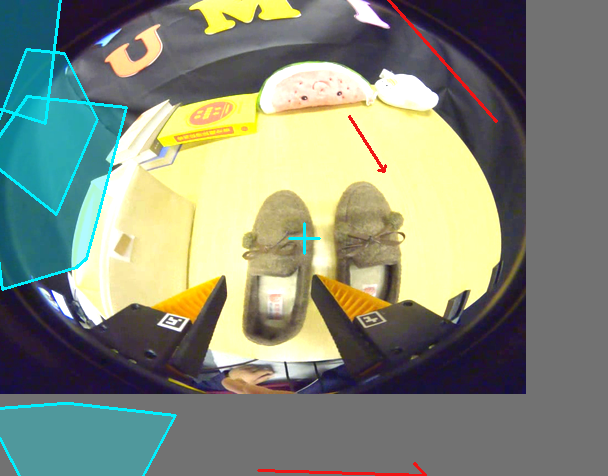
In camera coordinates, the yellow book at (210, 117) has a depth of 16.0 inches.
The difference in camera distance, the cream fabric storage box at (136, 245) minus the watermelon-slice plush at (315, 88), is -6.0 inches.
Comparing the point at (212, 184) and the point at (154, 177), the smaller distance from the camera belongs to the point at (154, 177).
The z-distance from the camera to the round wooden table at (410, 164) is 9.9 inches.
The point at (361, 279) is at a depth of 5.9 inches.
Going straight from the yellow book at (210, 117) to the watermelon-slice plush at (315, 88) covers 10.9 inches.
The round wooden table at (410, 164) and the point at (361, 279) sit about 10.9 inches from each other.
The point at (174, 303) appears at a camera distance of 3.3 inches.
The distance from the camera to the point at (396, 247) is 5.4 inches.
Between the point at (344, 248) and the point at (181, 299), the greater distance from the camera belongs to the point at (344, 248).
